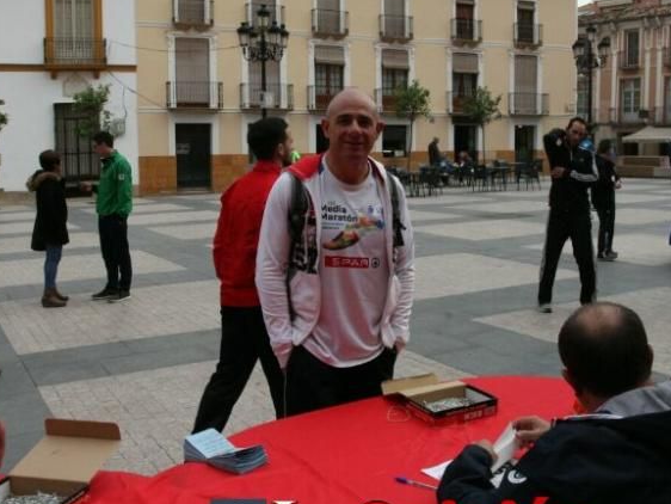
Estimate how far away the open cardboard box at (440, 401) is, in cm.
264.1
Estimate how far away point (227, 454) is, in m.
2.227
